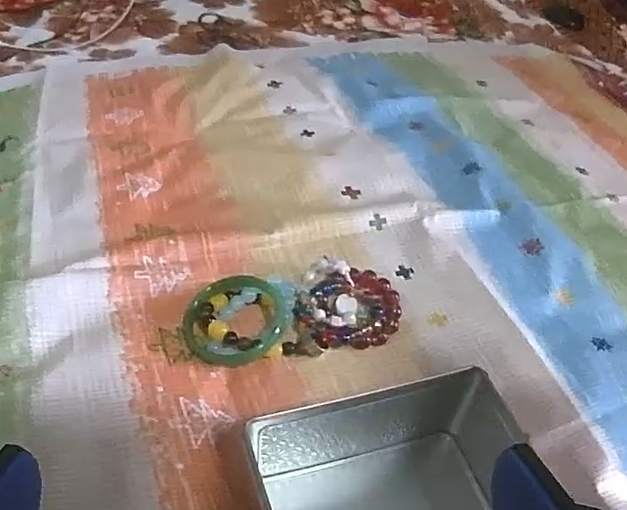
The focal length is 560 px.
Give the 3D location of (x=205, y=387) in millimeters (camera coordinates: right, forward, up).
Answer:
(-71, 357, -88)

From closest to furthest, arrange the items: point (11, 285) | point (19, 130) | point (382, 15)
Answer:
point (11, 285)
point (19, 130)
point (382, 15)

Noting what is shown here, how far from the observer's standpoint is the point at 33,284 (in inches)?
15.07

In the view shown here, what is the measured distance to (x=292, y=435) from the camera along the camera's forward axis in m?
0.287

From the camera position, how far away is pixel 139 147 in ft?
1.841

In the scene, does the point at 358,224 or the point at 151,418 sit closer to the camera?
the point at 151,418

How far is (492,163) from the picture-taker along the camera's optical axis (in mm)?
604

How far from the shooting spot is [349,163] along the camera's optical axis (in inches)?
22.41

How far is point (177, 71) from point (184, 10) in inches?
9.21

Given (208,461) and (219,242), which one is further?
(219,242)

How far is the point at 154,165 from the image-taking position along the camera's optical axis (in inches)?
21.34

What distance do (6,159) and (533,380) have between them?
546 mm

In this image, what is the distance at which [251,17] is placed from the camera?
872mm

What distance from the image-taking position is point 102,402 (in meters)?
0.329

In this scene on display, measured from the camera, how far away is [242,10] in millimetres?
883

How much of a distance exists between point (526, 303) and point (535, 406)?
0.121 meters

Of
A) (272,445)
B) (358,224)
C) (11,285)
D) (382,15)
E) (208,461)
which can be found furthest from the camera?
(382,15)

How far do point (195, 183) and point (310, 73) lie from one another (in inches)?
11.79

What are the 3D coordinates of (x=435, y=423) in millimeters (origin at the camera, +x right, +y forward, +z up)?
(78, 332, -104)

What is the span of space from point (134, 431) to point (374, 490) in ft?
0.494

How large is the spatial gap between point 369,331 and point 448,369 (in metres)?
0.065

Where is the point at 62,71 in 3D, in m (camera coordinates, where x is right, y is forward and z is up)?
(-0.343, 0.690, 0.263)

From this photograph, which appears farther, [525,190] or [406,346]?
[525,190]
